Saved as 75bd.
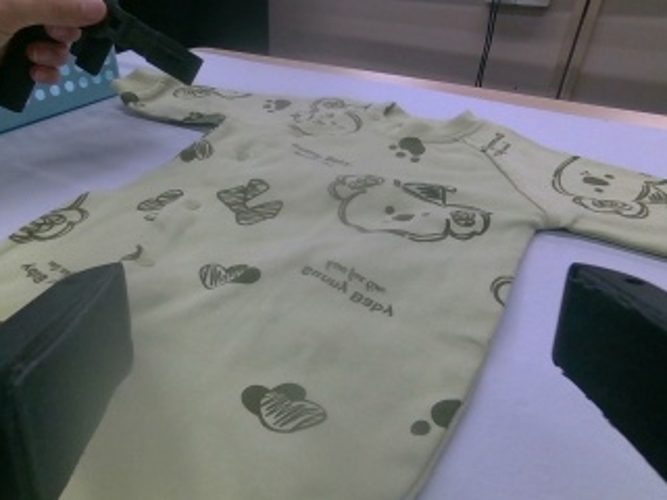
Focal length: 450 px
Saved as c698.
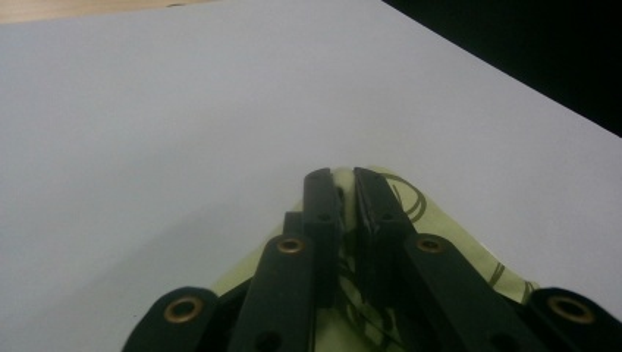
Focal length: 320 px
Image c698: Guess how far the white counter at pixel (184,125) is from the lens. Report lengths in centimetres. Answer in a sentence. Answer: The estimated depth of the white counter at pixel (184,125) from the camera is 19.7 cm.
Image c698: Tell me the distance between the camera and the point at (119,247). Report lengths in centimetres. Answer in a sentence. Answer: Seen from the camera, the point at (119,247) lies at a depth of 14.0 cm.
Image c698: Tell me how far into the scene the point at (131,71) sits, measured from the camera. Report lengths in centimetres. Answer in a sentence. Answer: The distance between the camera and the point at (131,71) comes out to 21.7 cm.
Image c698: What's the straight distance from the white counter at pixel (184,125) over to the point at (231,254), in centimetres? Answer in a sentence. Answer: The real-world distance between the white counter at pixel (184,125) and the point at (231,254) is approximately 9.2 cm.
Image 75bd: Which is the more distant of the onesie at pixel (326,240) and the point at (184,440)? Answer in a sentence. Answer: Looking at the onesie at pixel (326,240) and the point at (184,440), the one further back is the onesie at pixel (326,240).
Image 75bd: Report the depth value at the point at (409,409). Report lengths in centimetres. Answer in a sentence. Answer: The range from the camera to the point at (409,409) is 16.8 cm.
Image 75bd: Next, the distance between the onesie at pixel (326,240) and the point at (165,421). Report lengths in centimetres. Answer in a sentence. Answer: As the crow flies, the onesie at pixel (326,240) to the point at (165,421) is 12.7 cm.
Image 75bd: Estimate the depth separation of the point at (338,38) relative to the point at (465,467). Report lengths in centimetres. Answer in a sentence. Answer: The distance from the camera to the point at (338,38) exceeds that to the point at (465,467) by 141.4 cm.
